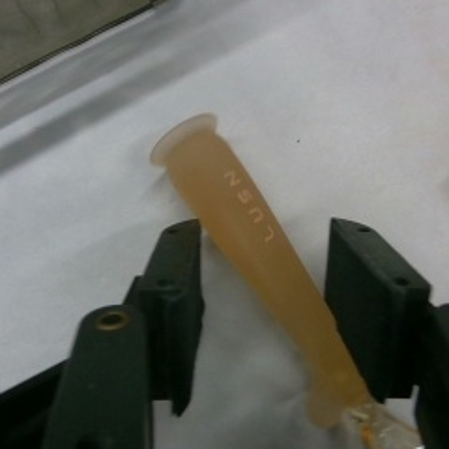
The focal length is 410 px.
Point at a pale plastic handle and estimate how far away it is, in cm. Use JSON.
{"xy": [208, 174], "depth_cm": 9.4}
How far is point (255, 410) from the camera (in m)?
0.103
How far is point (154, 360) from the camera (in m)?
0.070
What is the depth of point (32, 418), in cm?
6.2
